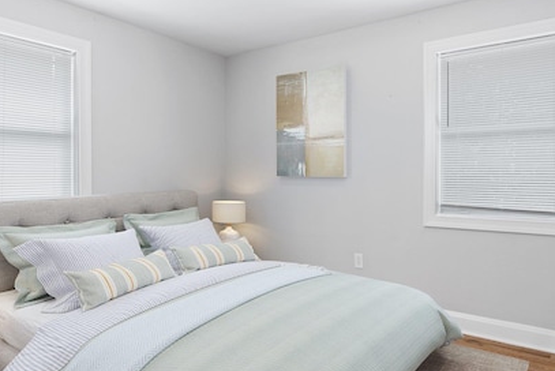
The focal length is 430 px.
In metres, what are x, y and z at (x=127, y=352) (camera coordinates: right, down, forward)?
(-0.58, 0.65, 1.68)

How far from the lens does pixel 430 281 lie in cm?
328

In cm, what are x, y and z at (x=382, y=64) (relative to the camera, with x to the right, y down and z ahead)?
(87, -99, 347)

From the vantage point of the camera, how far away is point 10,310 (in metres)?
2.37

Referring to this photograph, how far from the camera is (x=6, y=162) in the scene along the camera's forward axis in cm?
300

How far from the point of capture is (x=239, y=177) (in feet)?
14.6

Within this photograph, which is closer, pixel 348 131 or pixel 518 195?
pixel 518 195

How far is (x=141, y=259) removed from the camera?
8.41ft

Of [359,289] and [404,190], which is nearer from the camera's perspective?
[359,289]

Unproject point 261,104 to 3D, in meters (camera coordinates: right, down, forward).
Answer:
(-0.16, -0.81, 4.26)

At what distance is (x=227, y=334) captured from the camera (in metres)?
1.79

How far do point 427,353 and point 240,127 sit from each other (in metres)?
2.90

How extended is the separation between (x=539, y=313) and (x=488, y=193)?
0.88 meters

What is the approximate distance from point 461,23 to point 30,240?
128 inches

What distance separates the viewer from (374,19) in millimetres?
3450

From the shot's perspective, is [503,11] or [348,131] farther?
[348,131]

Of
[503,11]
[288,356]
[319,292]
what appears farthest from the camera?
[503,11]

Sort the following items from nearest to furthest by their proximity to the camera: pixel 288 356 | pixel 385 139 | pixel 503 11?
pixel 288 356 → pixel 503 11 → pixel 385 139

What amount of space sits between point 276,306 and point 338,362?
20.6 inches

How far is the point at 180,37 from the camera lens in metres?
3.96

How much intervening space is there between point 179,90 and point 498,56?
2721mm

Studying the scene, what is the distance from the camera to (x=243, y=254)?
3.11 metres

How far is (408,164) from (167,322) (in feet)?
7.41
